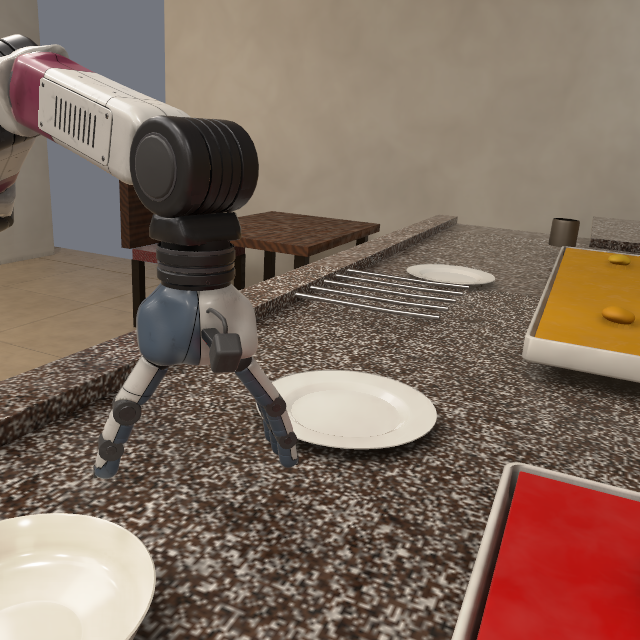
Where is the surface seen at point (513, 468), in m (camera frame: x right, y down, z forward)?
(0.197, 0.151, 0.614)

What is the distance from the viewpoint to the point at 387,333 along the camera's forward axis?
1.264m

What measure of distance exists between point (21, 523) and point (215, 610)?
18.6 centimetres

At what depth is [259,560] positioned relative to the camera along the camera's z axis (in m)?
0.571

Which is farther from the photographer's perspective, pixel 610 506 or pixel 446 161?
pixel 446 161

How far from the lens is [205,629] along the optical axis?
48.9 cm

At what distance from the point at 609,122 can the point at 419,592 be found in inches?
142.12

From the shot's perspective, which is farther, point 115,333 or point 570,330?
point 115,333

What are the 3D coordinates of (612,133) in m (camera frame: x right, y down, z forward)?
(1.690, -1.077, 3.487)

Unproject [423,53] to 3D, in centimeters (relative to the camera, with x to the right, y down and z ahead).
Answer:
(65.2, -167.9, 380.3)

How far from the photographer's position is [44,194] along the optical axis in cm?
577.6

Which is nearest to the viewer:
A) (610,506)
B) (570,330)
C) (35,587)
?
(35,587)

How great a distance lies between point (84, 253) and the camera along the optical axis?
6150 millimetres

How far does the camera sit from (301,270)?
1634mm

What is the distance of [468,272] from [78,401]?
1310 mm

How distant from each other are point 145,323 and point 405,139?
3785mm

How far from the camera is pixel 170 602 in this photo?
0.514 m

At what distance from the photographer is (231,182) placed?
435 millimetres

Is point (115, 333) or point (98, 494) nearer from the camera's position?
point (98, 494)

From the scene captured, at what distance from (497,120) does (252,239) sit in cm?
177.5

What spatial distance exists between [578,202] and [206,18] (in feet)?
9.446

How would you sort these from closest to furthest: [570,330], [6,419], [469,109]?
[6,419]
[570,330]
[469,109]

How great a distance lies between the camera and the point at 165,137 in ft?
1.341
